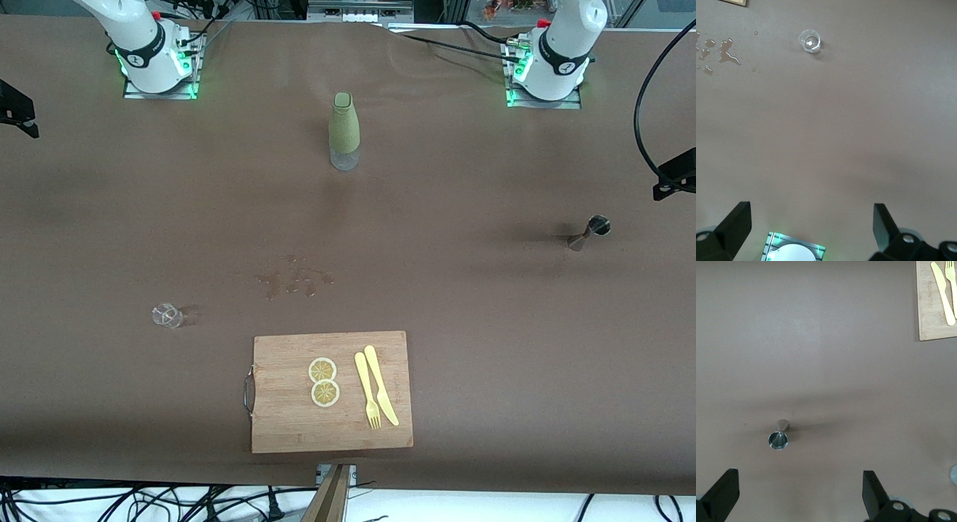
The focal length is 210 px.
Does the end effector have to travel left to line up with the small metal jigger at (779, 437)? Yes or no? Answer: yes
Along the tool's pointing axis, how far past the tip is the small metal jigger at (779, 437) in centimetres? Answer: approx. 36.1 centimeters
